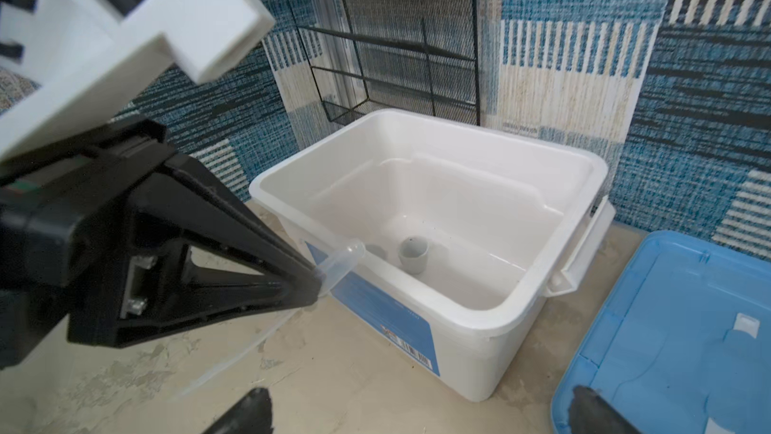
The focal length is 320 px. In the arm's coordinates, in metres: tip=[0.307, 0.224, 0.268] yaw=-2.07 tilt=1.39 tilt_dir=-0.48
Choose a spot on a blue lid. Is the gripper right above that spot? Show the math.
Blue lid: at (723, 345)
Going straight down, the gripper lands: below the picture
Offset right in the picture ≈ 0.300 m
Offset up in the picture ≈ 0.154 m
Picture right, in the arm's axes = (cos(yaw), sin(yaw)) = (cos(-2.07), sin(-2.07)) = (-0.479, -0.878)
Picture up, in the arm's axes = (-sin(yaw), cos(yaw)) = (0.878, -0.479)
Move = offset right * picture right + offset up * picture up = 0.300 * (-0.479, -0.878) + 0.154 * (0.878, -0.479) = (-0.008, -0.337) m
Goal = tip + move = (0.307, 0.224) + (-0.008, -0.337) = (0.299, -0.113) m
Distance to move = sqrt((-0.008)^2 + (-0.337)^2) = 0.337 m
Lined up (within 0.02 m)? 0.337 >= 0.02, so no
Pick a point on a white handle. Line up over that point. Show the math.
White handle: at (564, 281)
Going straight down, the gripper lands: below the picture
Offset right in the picture ≈ 0.094 m
Offset up in the picture ≈ 0.113 m
Picture right, in the arm's axes = (cos(yaw), sin(yaw)) = (cos(-2.07), sin(-2.07)) = (-0.479, -0.878)
Picture up, in the arm's axes = (-sin(yaw), cos(yaw)) = (0.878, -0.479)
Move = offset right * picture right + offset up * picture up = 0.094 * (-0.479, -0.878) + 0.113 * (0.878, -0.479) = (0.054, -0.137) m
Goal = tip + move = (0.307, 0.224) + (0.054, -0.137) = (0.361, 0.087) m
Distance to move = sqrt(0.054^2 + (-0.137)^2) = 0.147 m
Lined up before moving (within 0.02 m)? 0.147 >= 0.02, so no
